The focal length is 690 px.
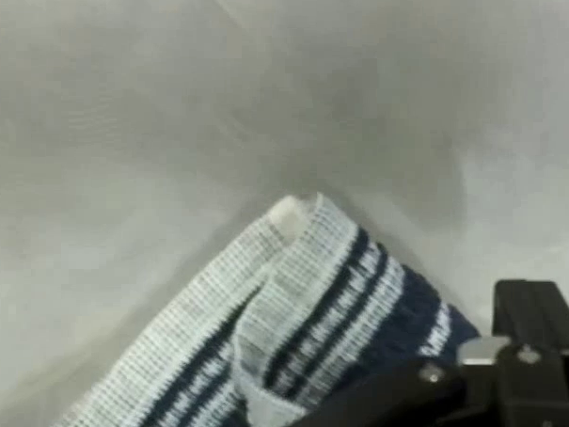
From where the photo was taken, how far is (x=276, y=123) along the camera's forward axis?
0.198 m

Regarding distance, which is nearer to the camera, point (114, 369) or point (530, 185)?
point (114, 369)

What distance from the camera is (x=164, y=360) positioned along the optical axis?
185mm

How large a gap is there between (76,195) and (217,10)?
62 mm

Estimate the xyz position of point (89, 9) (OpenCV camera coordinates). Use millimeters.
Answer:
(-49, -52, 192)

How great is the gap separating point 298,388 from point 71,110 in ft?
0.308

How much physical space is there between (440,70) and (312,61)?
1.48 inches

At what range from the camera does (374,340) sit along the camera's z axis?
186mm

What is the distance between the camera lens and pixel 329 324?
18.5 centimetres

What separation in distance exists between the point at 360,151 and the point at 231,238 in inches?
1.74

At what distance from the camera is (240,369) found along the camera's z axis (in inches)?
7.10

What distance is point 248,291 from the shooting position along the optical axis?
18.8 centimetres

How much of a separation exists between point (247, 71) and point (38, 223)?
0.068m

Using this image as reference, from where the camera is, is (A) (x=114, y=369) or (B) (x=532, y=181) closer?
(A) (x=114, y=369)

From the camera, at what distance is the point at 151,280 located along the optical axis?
0.199 metres

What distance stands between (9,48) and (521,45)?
0.139 m

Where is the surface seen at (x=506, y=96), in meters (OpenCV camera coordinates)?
(0.067, -0.036, 0.203)

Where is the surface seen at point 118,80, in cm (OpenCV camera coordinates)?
(-4.2, -3.5, 19.4)

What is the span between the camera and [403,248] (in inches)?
8.04

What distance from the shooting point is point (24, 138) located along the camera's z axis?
19.3 centimetres

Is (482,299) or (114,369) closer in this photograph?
(114,369)
